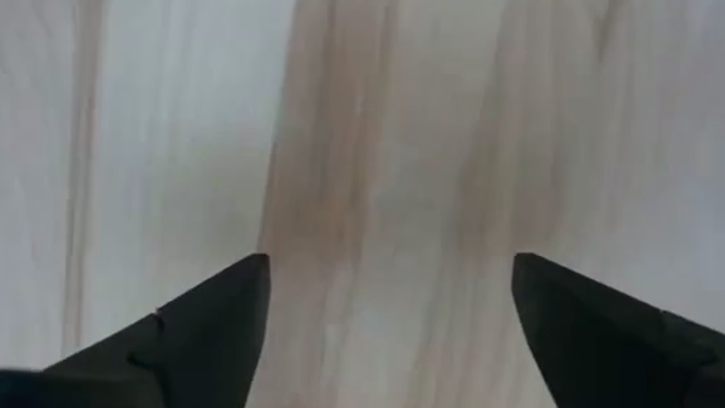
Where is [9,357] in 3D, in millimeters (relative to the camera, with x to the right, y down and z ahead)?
(-94, 41, 120)

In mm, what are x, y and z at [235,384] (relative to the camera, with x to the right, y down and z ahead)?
(-23, 33, 84)

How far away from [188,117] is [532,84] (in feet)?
0.26

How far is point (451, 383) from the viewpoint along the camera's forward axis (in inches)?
5.02

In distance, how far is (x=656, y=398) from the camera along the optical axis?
6.4 cm

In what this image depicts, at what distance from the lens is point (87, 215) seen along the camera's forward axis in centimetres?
11.1

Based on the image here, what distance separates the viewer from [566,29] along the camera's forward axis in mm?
105

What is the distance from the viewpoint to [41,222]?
11.1cm

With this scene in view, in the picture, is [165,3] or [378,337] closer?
[165,3]

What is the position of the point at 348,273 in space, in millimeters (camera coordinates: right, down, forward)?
(-4, 18, 118)

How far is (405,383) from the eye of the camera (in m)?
0.13

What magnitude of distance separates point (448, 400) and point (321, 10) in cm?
10.7

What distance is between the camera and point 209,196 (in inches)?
4.37

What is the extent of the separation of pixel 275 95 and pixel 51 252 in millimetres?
69

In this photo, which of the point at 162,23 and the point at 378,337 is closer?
the point at 162,23

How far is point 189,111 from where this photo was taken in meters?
0.11

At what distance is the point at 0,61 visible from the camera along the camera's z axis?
0.331 ft

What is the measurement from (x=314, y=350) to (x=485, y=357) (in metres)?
0.05
